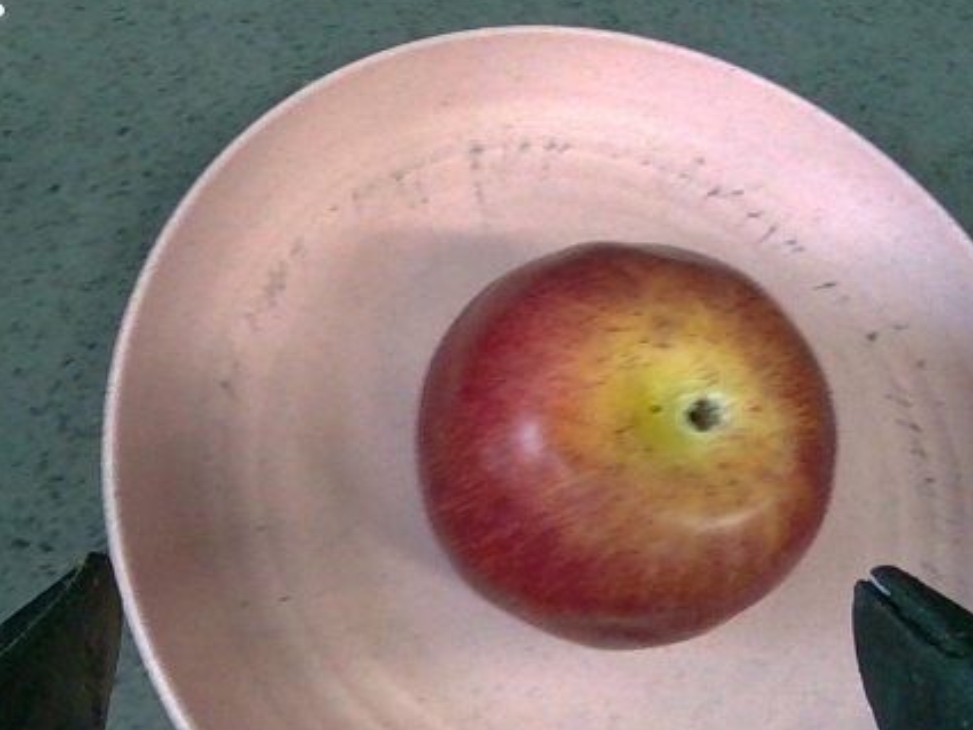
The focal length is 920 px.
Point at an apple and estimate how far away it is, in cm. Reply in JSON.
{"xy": [628, 435], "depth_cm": 15.0}
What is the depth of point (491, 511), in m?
0.16
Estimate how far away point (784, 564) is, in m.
0.15
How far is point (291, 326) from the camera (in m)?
0.22
